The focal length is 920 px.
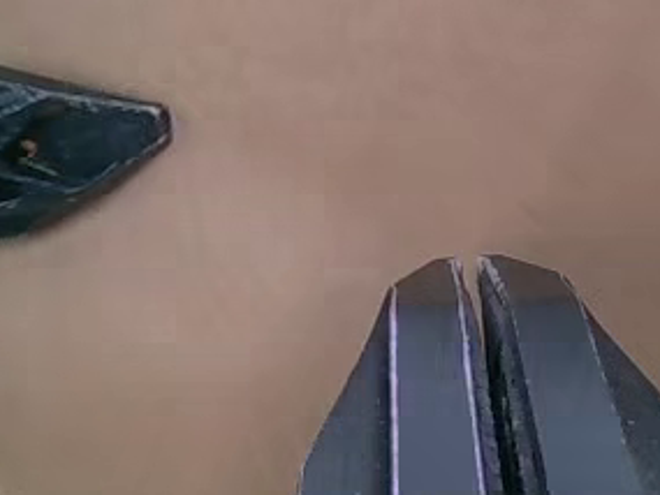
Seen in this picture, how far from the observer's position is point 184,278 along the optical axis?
0.393ft

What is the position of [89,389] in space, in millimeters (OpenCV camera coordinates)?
(-33, 20, 127)

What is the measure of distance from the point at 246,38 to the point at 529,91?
0.035 metres

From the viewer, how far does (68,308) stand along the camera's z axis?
0.125 meters

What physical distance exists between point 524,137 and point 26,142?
60 millimetres

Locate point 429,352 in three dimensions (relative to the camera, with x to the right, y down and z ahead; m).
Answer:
(0.008, 0.009, 0.076)

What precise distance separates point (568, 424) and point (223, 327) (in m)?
0.062

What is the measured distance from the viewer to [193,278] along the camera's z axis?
0.391 ft

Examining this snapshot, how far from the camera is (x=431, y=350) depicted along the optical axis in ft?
0.249

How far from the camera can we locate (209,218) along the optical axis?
0.116 meters

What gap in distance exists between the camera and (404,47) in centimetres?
10.4

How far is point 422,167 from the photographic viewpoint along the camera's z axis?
0.108 m

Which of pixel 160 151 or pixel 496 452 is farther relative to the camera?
pixel 160 151

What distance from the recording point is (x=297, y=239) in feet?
0.372

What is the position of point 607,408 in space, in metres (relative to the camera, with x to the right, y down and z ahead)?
(0.021, 0.012, 0.069)

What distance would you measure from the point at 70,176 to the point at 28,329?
0.082 ft

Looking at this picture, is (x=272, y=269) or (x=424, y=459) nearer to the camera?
(x=424, y=459)

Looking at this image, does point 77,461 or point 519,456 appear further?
point 77,461

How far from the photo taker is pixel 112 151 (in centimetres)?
11.3

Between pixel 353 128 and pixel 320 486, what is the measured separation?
52 millimetres

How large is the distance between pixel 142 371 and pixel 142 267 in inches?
0.58
